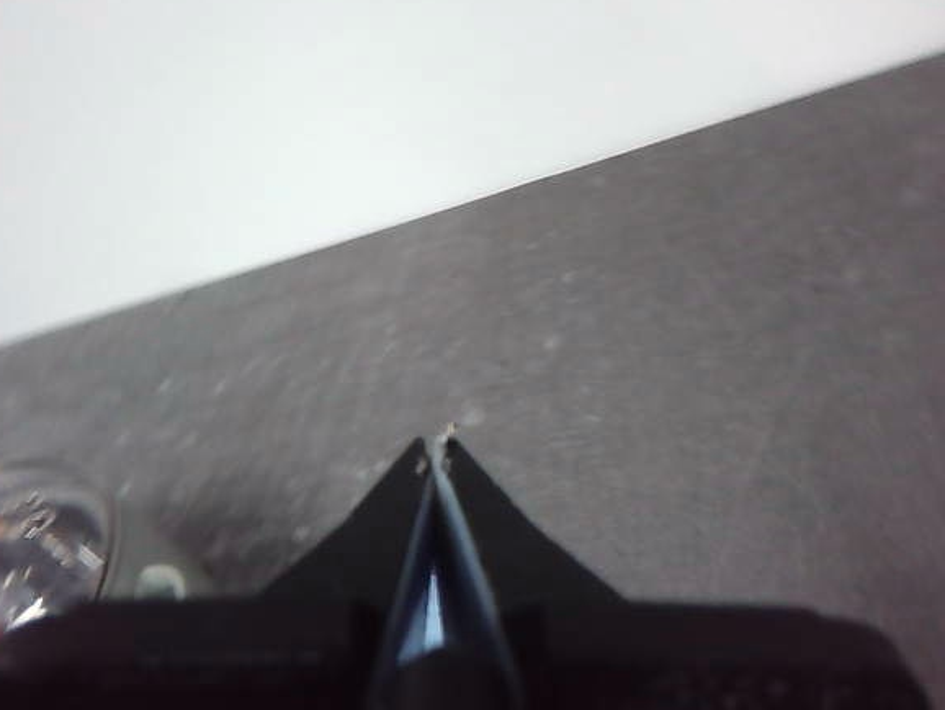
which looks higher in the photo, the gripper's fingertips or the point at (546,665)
The gripper's fingertips.
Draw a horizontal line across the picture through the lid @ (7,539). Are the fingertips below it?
No.
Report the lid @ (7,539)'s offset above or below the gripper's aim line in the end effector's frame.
Down by 21.2 cm.
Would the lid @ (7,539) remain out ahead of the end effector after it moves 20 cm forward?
Yes.
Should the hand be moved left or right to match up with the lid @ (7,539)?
Left.
